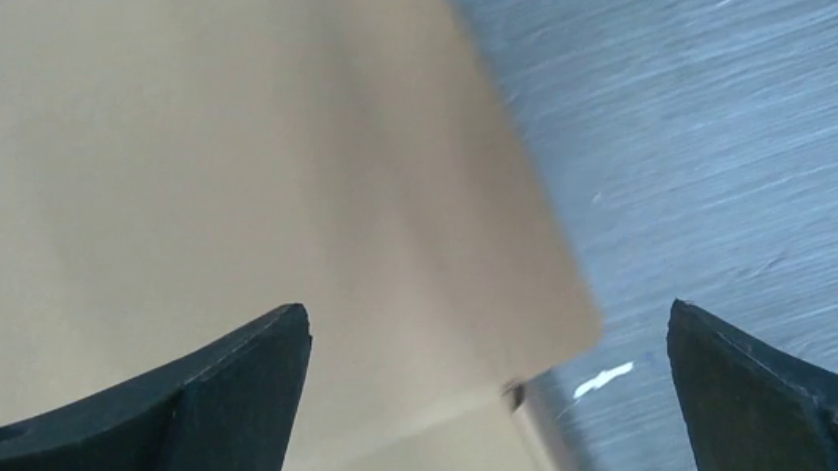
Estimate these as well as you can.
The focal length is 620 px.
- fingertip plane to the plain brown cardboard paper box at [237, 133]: 0.13 m
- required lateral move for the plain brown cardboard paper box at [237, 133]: Left
